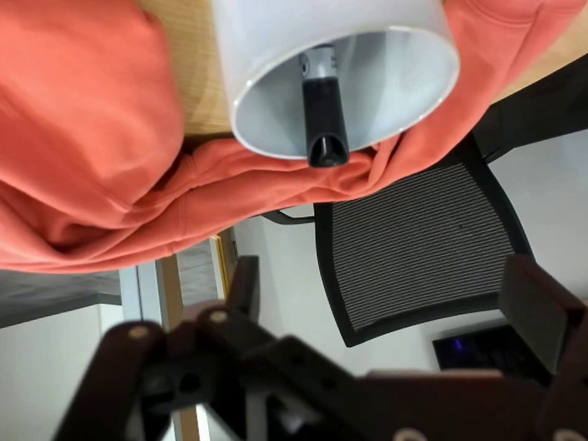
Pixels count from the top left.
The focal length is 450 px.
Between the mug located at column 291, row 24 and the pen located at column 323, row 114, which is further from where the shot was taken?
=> The pen
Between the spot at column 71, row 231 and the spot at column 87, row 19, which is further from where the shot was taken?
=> The spot at column 71, row 231
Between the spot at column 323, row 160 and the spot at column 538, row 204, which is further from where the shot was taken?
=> The spot at column 538, row 204
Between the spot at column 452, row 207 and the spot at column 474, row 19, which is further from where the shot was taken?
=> The spot at column 452, row 207
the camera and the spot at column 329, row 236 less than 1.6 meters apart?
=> Yes
